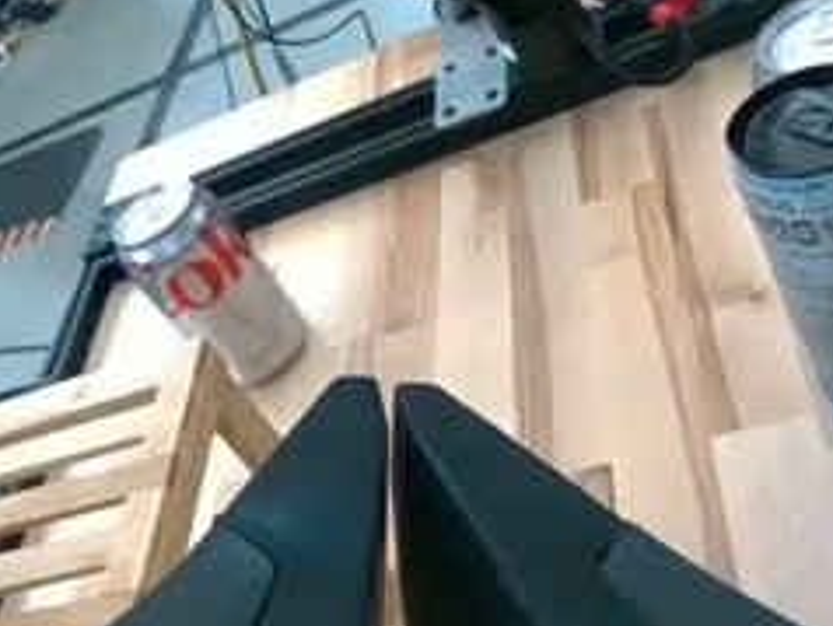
[request] If the Diet Coke can at <190, 260> had been mistakenly moved to exactly where the silver-topped can at <820, 134> is, which way would it need to go back in the image, left or right?
[reply] Left.
[request] Mirror this picture across its horizontal midline: is the Diet Coke can at <190, 260> now right or left of centre?
[reply] Left.
[request] Scrolling through this picture from its upper end, which of the Diet Coke can at <190, 260> or the silver-topped can at <820, 134> do you come across first?
[reply] The silver-topped can.
[request] For a time-of-flight sensor at the lens, would the Diet Coke can at <190, 260> or the silver-topped can at <820, 134> return its echo earlier? Answer the silver-topped can at <820, 134> or the Diet Coke can at <190, 260>.
[reply] The silver-topped can.
